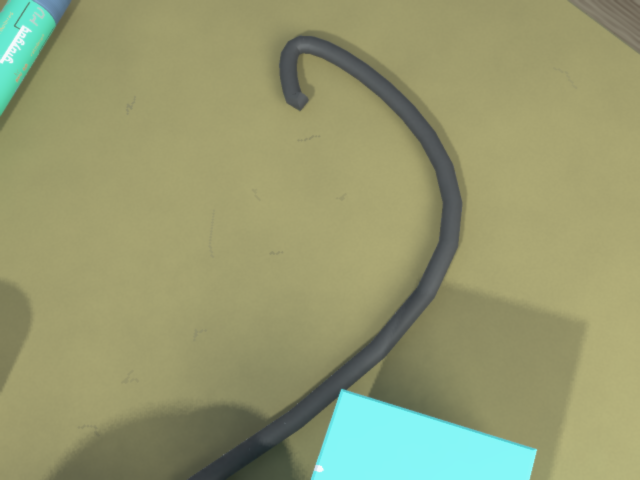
How big is the depth gap between pixel [273, 458] and pixel [330, 429]? Report lengths in cm. Answer in JSON.
Answer:
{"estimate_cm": 4.3}
Looking at this photo, what's the depth of pixel [421, 296]? Report lengths in cm. Answer in JSON.
Answer:
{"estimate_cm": 27.7}
Compared with pixel [434, 7], is pixel [429, 303] farther from the camera? Answer in JSON.
Answer:
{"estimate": false}
How far off is pixel [166, 387] from whoever took this picture? Report lengths in cm. Answer in JSON.
Answer:
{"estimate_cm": 27.9}
